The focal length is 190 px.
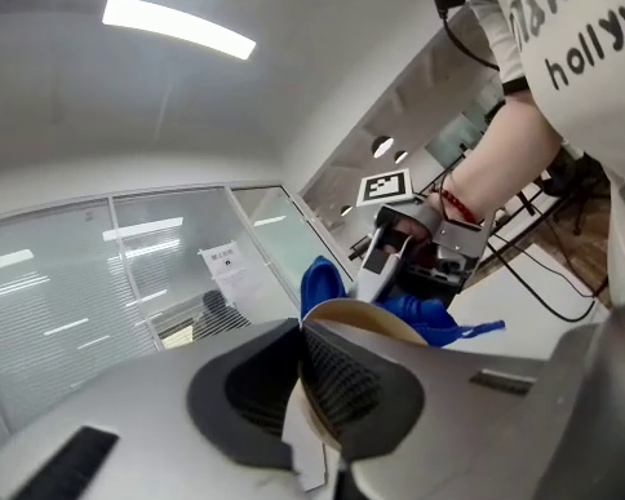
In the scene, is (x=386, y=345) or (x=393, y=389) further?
(x=386, y=345)

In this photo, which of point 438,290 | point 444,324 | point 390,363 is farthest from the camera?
point 438,290

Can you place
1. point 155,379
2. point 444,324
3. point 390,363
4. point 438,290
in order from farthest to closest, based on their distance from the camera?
point 438,290 → point 444,324 → point 390,363 → point 155,379

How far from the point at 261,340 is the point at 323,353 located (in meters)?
0.031

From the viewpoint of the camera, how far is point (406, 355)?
0.071 m

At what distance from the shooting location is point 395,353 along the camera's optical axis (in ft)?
0.242

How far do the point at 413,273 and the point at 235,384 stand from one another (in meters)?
0.220

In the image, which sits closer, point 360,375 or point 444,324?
point 360,375

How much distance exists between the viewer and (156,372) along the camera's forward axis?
5.0 cm

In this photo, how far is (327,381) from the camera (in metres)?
0.091

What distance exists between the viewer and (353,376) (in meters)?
0.075

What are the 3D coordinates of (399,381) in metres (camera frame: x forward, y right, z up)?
(0.059, 0.030, -0.045)

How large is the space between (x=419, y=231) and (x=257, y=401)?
0.666 feet

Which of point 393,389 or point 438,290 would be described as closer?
point 393,389

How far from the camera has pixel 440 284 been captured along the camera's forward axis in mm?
212

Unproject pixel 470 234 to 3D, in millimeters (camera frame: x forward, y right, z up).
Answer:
(171, 159, 12)

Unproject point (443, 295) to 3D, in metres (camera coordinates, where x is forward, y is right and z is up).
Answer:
(0.210, 0.154, -0.055)

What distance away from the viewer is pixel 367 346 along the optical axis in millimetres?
81

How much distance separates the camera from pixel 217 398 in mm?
48

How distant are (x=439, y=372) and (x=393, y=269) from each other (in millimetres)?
138

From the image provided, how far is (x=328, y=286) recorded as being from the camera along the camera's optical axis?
8.04 inches

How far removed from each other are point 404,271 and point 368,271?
0.211 feet

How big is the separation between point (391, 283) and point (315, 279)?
0.253 ft
